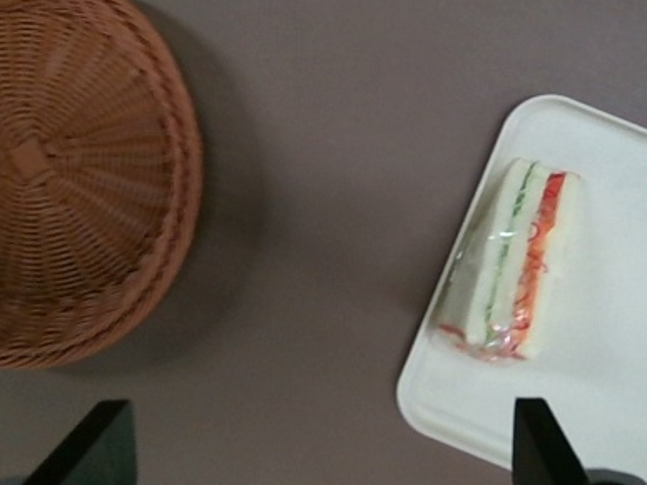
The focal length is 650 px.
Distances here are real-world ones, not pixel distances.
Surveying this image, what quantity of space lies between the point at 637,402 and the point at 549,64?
25.1 centimetres

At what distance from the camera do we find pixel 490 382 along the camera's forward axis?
18.67 inches

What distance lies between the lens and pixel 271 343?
0.511m

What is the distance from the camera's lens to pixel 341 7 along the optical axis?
45.3 cm

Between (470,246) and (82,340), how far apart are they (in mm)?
280

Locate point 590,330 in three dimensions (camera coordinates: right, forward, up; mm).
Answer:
(192, 452, -64)

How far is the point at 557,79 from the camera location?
42.8 cm

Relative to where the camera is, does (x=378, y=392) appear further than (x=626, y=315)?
Yes

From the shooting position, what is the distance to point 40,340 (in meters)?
0.498

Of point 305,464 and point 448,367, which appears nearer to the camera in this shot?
point 448,367

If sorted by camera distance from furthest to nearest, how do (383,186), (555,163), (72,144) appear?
(72,144) > (383,186) > (555,163)

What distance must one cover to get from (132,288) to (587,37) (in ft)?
1.195

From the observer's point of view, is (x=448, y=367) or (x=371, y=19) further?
(x=448, y=367)

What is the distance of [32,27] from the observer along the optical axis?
1.614 ft

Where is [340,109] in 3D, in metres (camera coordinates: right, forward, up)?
(0.012, 0.466, 0.096)

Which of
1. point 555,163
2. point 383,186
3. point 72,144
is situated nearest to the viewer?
point 555,163

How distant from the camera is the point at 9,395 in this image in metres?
0.568

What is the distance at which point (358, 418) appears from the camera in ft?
1.661

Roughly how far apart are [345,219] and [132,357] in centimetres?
20.3

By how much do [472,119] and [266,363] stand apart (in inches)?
9.51

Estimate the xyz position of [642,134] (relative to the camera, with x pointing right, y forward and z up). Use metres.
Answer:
(0.220, 0.421, 0.074)

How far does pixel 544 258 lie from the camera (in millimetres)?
437

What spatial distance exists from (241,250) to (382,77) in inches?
6.54
